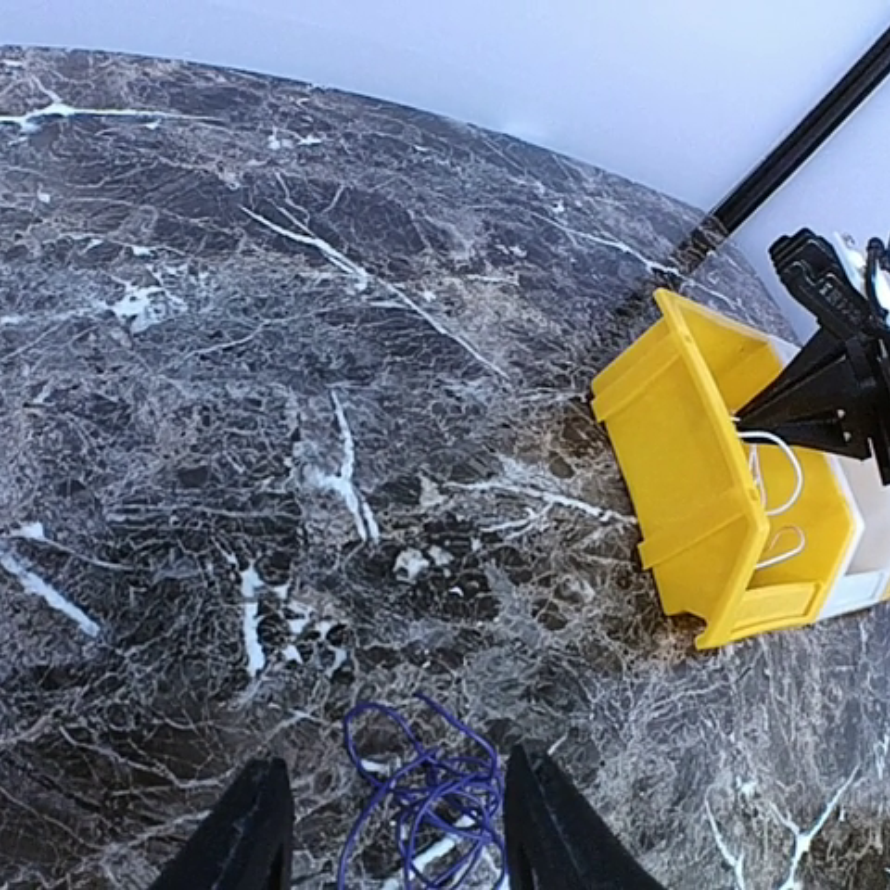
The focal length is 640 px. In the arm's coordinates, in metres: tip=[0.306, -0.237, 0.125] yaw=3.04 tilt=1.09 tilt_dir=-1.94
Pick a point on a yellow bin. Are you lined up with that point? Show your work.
Yellow bin: pixel (670, 394)
Going straight down, the gripper lands at: (239, 805)
Error right in the picture ≈ 0.186 m
Error up in the picture ≈ 0.187 m
Picture right, in the arm's axes = (cos(yaw), sin(yaw)) = (cos(3.04), sin(3.04)) = (-0.995, 0.101)
Picture up, in the arm's axes = (-sin(yaw), cos(yaw)) = (-0.101, -0.995)
Move = error right · picture right + error up · picture up = 0.186 · (-0.995, 0.101) + 0.187 · (-0.101, -0.995) = (-0.204, -0.167) m
New position = tip + move = (0.306, -0.237) + (-0.204, -0.167) = (0.102, -0.404) m
Length of the move = √((-0.204)² + (-0.167)²) = 0.264 m
Lined up (within 0.02 m)? 0.264 ≥ 0.02, so no
